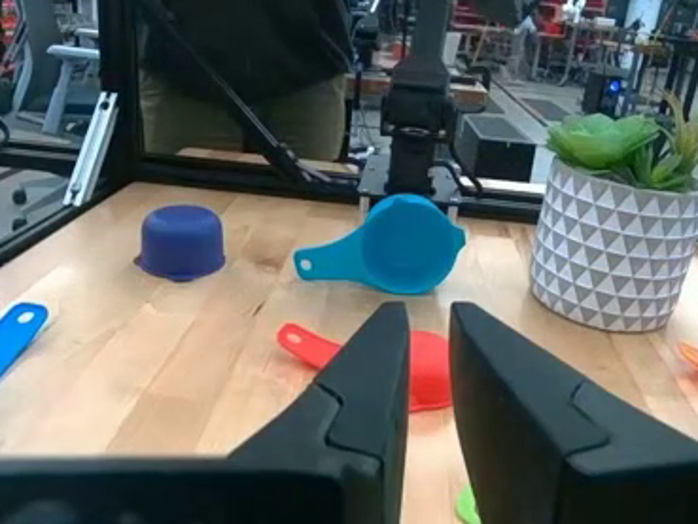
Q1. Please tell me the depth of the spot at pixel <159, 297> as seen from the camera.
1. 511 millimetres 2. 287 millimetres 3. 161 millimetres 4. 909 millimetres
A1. 1. 511 millimetres

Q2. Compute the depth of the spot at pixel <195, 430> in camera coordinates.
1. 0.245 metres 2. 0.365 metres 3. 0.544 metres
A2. 2. 0.365 metres

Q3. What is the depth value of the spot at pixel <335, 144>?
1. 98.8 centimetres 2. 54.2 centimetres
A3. 1. 98.8 centimetres

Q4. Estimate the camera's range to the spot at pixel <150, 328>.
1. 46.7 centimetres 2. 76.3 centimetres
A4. 1. 46.7 centimetres

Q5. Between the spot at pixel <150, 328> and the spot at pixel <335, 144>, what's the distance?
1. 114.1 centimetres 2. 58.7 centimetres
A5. 2. 58.7 centimetres

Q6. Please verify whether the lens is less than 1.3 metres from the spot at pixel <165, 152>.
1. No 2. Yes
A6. 2. Yes

